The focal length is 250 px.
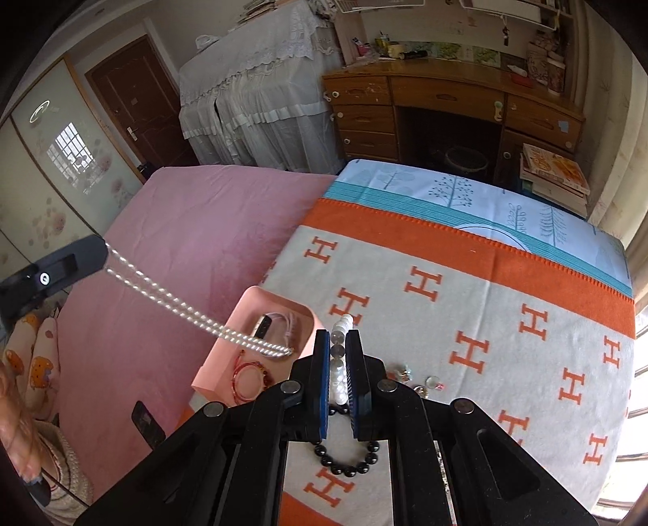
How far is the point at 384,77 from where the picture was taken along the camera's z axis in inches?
31.08

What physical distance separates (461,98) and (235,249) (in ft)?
3.320

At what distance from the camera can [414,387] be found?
0.264 m

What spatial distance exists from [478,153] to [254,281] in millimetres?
1243

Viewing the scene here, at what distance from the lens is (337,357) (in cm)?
11.8

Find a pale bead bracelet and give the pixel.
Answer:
(339, 356)

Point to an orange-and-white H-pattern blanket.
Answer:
[486,324]

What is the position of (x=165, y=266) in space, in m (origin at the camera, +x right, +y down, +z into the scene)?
(-0.609, -0.044, 0.734)

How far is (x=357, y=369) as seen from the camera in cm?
9.1

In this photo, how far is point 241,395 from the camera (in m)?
0.302

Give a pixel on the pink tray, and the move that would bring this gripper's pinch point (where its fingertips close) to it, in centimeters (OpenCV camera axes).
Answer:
(211, 366), offset (-17.9, 9.0, 17.8)

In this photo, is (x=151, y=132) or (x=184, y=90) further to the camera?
(x=151, y=132)

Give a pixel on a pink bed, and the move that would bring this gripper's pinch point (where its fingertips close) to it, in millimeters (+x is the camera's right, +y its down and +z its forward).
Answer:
(195, 227), offset (-515, -224, 661)

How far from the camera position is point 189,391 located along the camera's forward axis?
1.553ft

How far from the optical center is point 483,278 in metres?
0.310

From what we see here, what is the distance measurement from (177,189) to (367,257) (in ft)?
3.820

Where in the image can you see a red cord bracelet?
(249, 380)

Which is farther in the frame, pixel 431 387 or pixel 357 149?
pixel 357 149

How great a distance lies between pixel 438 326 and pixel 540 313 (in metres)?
0.159

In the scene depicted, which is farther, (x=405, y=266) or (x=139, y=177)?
(x=139, y=177)

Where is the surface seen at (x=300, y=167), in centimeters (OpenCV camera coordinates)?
(-22.2, -70.3, 144.7)

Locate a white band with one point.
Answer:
[280,324]

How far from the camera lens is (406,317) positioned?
313 millimetres
